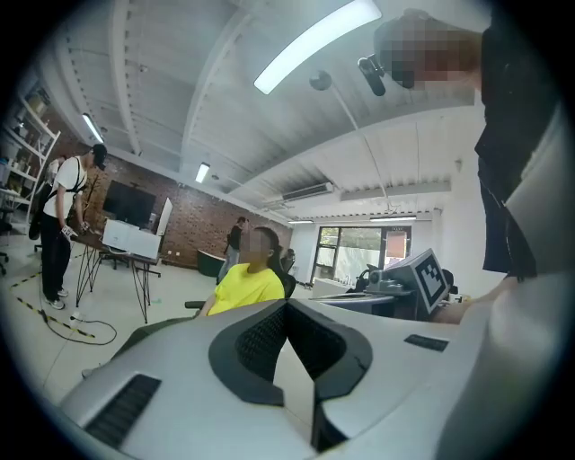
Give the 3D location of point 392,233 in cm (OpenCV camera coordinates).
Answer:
(358.7, 10.0, 399.4)

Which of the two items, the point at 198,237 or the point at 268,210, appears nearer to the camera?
the point at 198,237

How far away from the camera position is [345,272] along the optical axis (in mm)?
4780

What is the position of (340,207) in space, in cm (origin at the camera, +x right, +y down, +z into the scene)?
(177.3, -74.7, 437.1)

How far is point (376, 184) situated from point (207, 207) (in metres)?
4.757

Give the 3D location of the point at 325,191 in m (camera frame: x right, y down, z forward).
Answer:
(0.824, -0.824, 2.800)

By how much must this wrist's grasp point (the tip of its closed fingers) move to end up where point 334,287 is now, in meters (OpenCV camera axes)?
(1.370, 1.626, 3.560)

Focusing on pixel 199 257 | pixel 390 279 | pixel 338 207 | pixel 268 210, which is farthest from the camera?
pixel 268 210

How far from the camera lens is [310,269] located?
5433 millimetres

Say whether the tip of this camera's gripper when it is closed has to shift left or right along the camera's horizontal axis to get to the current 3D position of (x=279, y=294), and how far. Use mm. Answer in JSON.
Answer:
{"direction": "left", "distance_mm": 49}

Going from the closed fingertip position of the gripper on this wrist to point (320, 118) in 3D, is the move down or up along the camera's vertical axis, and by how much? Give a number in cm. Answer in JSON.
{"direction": "up", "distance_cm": 155.3}

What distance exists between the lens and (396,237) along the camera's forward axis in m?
3.852

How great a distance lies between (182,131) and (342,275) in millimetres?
6221

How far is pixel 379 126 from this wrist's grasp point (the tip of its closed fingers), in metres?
1.952

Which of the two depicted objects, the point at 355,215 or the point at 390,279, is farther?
the point at 355,215

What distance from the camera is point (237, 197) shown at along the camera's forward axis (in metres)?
4.640

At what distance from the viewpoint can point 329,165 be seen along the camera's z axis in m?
2.449

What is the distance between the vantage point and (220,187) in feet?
13.797

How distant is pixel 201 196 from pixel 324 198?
3.693 meters

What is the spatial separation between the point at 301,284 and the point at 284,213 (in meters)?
3.085

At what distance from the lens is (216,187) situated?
13.591 ft

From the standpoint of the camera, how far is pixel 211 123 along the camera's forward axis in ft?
5.810

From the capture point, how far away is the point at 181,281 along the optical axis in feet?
8.245

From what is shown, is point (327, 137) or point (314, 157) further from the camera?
point (314, 157)

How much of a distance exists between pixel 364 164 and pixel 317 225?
378.0cm

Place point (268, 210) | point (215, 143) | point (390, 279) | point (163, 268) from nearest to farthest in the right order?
point (390, 279) < point (215, 143) < point (163, 268) < point (268, 210)

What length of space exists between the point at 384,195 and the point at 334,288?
2800mm
